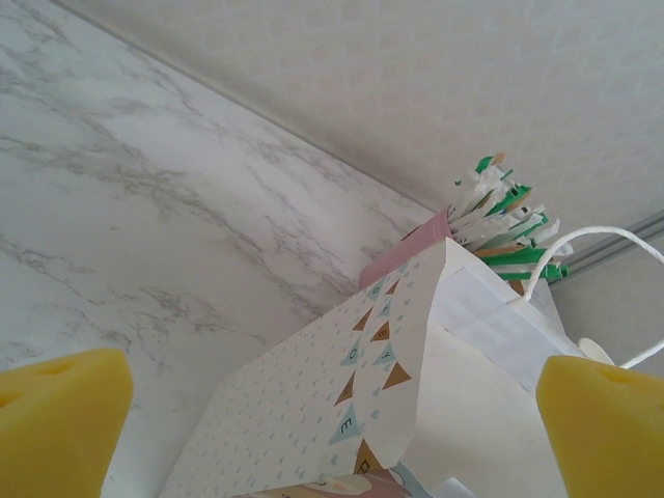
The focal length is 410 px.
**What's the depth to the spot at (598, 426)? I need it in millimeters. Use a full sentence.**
Relative to the camera, the spot at (598, 426) sits at a depth of 74 mm.

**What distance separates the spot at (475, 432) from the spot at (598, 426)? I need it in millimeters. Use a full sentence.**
The real-world distance between the spot at (475, 432) and the spot at (598, 426) is approximately 263 mm.

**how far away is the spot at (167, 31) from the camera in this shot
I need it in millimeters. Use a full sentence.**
From the viewpoint of this photo, the spot at (167, 31) is 539 mm away.

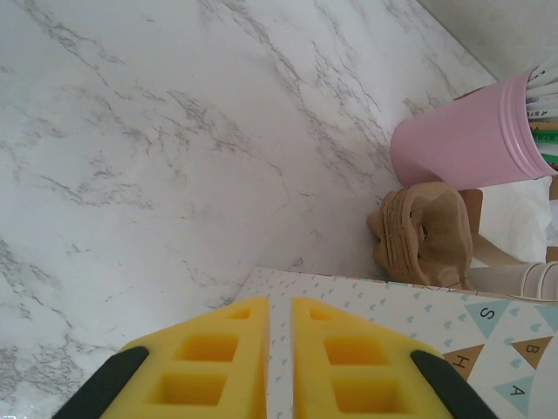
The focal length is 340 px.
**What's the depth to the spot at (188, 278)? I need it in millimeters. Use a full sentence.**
Relative to the camera, the spot at (188, 278) sits at a depth of 294 mm.

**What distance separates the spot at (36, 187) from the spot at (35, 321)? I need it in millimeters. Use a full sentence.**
The real-world distance between the spot at (36, 187) and the spot at (35, 321) is approximately 96 mm.

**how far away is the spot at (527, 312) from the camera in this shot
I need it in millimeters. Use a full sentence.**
From the viewpoint of this photo, the spot at (527, 312) is 121 mm away.

